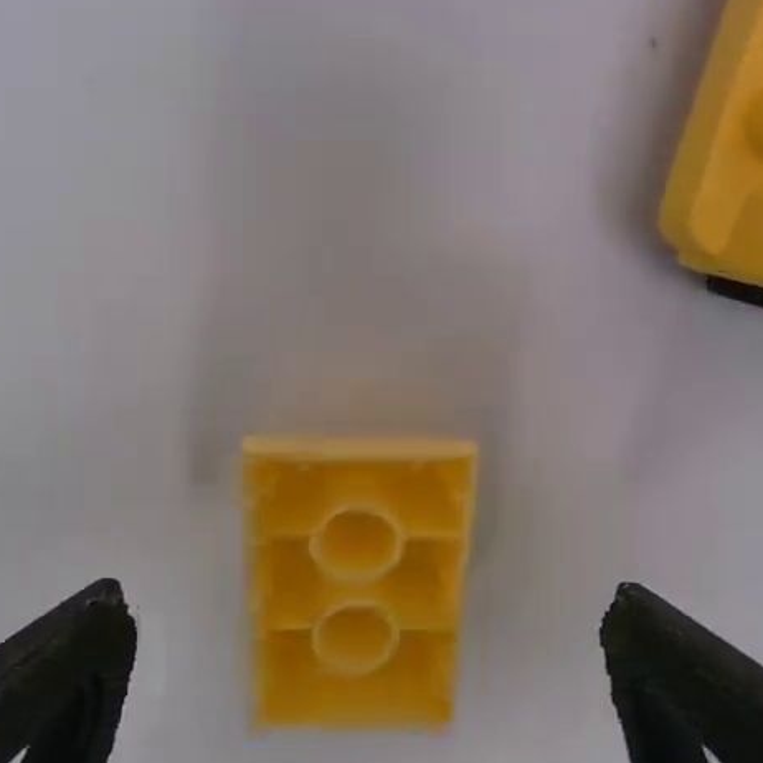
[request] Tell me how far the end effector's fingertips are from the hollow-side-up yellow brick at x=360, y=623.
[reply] 0.2 cm
